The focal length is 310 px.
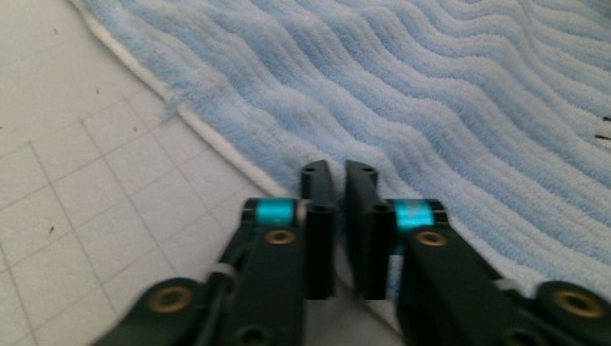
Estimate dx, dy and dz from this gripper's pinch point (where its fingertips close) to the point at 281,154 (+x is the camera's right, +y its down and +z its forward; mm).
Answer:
(-19, -15, 14)

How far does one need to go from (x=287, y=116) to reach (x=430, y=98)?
0.069 metres

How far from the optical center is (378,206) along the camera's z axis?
79 mm

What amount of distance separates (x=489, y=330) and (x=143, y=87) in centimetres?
15.7

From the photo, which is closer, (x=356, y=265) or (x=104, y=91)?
(x=356, y=265)

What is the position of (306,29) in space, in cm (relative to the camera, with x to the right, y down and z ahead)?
(0.0, -7.6, 16.6)

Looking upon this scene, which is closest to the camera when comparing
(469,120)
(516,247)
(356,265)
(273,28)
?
(356,265)

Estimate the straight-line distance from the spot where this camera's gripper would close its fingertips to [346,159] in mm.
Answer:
13

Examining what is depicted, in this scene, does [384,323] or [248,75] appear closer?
[384,323]

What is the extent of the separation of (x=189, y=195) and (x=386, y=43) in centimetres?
12.8

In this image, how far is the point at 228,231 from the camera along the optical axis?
0.110 m

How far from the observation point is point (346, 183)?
0.096 meters

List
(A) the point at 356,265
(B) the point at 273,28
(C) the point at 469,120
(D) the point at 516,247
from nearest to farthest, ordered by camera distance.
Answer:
(A) the point at 356,265 < (D) the point at 516,247 < (C) the point at 469,120 < (B) the point at 273,28

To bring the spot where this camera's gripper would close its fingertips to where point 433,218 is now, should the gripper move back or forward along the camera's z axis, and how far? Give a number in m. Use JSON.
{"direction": "back", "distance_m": 0.035}

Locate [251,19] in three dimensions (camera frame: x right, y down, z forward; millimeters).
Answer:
(-29, -83, 169)

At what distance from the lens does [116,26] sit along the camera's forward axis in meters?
0.170

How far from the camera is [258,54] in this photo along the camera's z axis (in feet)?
0.525

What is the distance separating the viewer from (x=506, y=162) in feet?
0.432

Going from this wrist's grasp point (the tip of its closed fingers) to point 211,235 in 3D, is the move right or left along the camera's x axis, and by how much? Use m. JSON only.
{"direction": "left", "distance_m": 0.043}

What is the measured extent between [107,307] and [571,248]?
15.9 centimetres

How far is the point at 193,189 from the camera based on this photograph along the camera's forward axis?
0.389 ft

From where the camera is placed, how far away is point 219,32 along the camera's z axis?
6.56 inches

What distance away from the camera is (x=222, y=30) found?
16.5 centimetres

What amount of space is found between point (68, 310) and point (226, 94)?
100 millimetres

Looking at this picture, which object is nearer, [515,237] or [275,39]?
[515,237]

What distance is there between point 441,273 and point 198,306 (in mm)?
45

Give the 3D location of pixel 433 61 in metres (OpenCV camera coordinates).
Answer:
(0.067, -0.059, 0.164)
